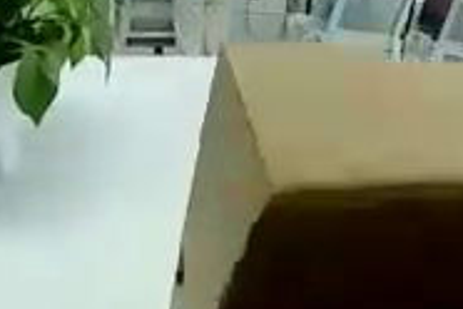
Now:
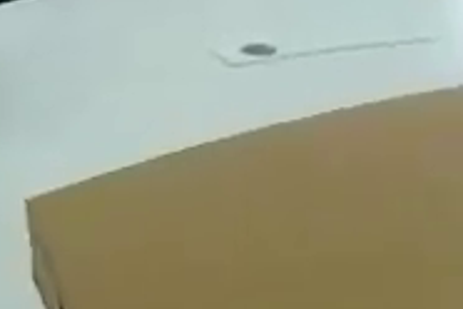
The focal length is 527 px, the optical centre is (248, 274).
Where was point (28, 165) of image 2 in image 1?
[147, 236]
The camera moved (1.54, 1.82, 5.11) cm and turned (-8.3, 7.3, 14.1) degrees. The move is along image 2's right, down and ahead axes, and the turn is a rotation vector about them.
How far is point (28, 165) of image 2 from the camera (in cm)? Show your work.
In image 1: (147, 236)
Lens distortion: too large to triangulate
Depth by eye: about 38.9 cm
